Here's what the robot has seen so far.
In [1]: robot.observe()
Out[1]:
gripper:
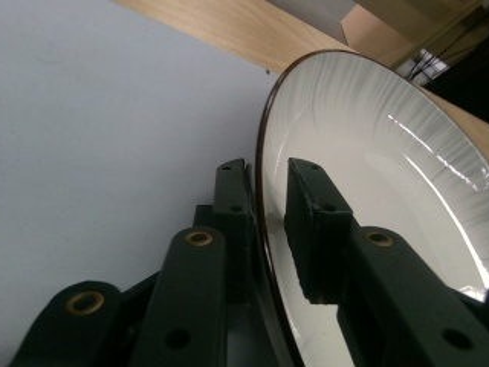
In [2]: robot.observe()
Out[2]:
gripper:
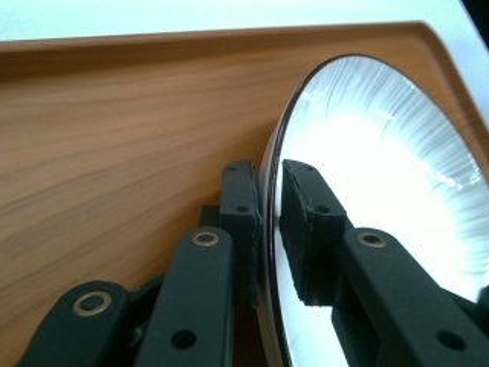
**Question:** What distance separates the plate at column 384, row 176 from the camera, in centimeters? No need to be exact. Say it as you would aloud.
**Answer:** Seventeen centimetres.

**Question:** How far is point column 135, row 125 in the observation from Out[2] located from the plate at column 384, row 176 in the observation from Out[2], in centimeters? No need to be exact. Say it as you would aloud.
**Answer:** Thirteen centimetres.

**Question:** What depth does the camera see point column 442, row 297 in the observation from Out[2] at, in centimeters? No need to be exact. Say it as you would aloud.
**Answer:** Six centimetres.

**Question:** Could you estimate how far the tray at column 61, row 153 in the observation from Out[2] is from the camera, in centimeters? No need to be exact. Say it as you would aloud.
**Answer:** Nine centimetres.

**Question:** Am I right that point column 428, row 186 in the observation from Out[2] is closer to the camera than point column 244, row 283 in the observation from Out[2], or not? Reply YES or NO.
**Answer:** NO.

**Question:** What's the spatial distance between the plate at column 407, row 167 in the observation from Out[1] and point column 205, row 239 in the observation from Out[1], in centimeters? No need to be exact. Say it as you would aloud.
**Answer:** Fifteen centimetres.

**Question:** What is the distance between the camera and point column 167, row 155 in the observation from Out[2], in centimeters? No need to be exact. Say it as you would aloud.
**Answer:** Eleven centimetres.

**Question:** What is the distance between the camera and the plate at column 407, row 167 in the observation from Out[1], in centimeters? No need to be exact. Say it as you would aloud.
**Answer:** Eighteen centimetres.

